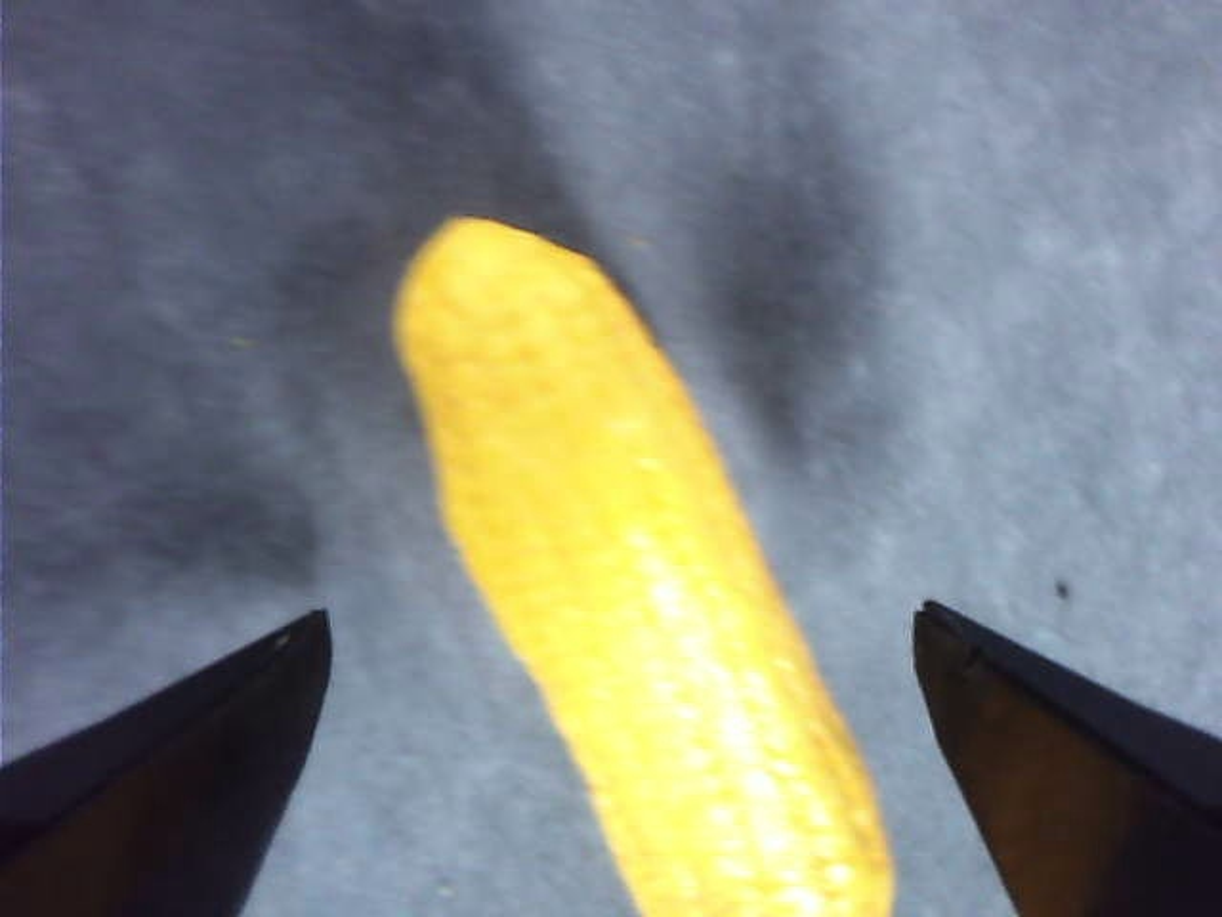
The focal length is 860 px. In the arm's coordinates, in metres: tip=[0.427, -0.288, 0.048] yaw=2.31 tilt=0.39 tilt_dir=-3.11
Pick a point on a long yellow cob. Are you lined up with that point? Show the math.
Long yellow cob: pixel (631, 612)
Spot straight below the gripper: (624, 634)
Offset right in the image ≈ -0.001 m
Offset up in the image ≈ 0.005 m
Image right, in the arm's axes = (cos(yaw), sin(yaw)) = (cos(2.31), sin(2.31)) = (-0.674, 0.739)
Image up, in the arm's axes = (-sin(yaw), cos(yaw)) = (-0.739, -0.674)
Move = offset right * image right + offset up * image up = -0.001 * (-0.674, 0.739) + 0.005 * (-0.739, -0.674) = (-0.003, -0.004) m
Target = tip + move = (0.427, -0.288) + (-0.003, -0.004) = (0.424, -0.292) m
Length of the move = sqrt((-0.003)^2 + (-0.004)^2) = 0.005 m
Lined up (within 0.02 m)? 0.005 < 0.02, so yes
